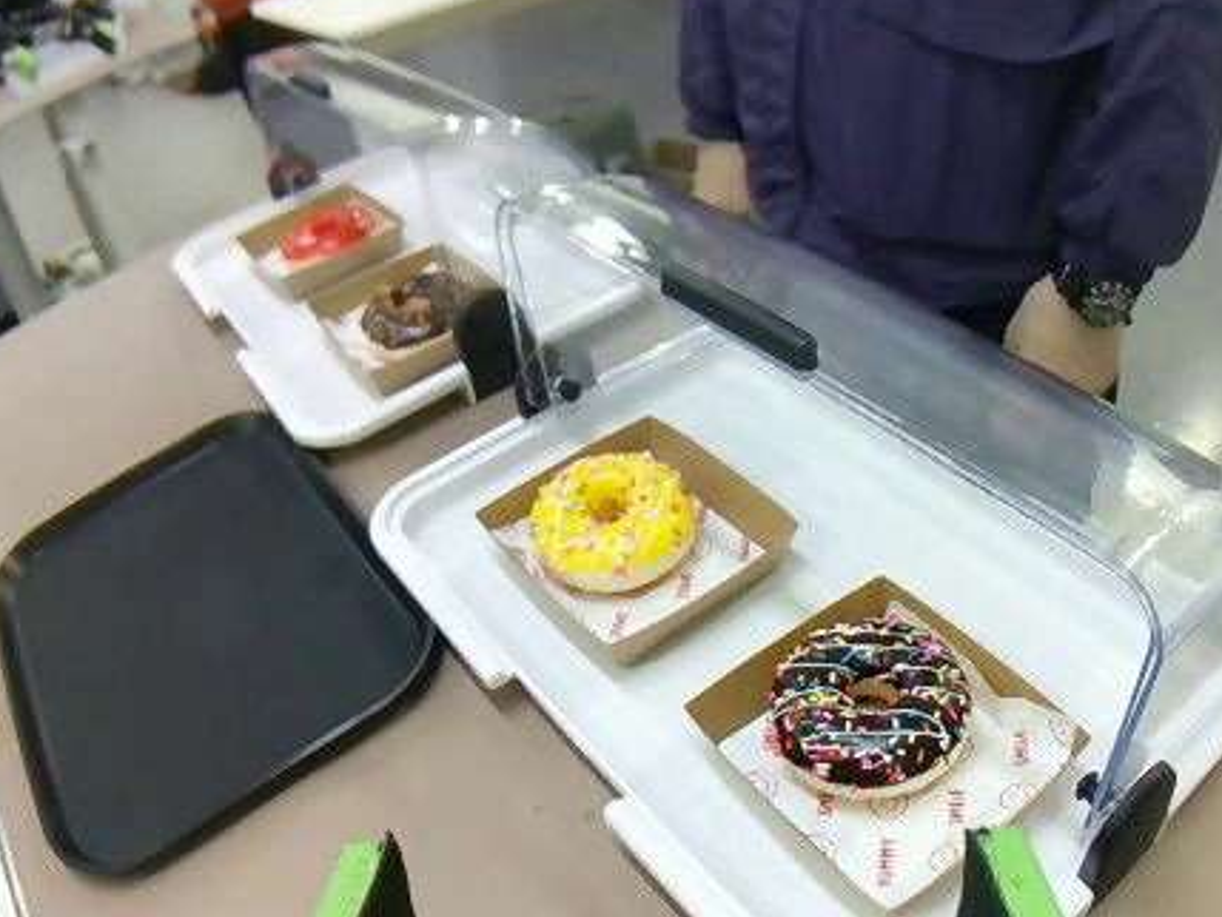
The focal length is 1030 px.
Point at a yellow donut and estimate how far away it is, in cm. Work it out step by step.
Location: (613, 522)
Endpoints: (534, 522), (696, 522)
Size in the image = 696 − 534 = 162 px
Physical size ≈ 9.0 cm
Depth = focal length × physical size ÷ size in the image = 1030 × 9.0 ÷ 162 = 57.2 cm
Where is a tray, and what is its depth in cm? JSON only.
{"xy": [200, 625], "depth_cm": 57.6}
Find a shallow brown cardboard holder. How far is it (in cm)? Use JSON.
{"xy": [707, 479], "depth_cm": 60.5}
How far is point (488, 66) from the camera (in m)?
3.12
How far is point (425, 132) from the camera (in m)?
0.64
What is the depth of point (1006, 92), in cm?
66.2
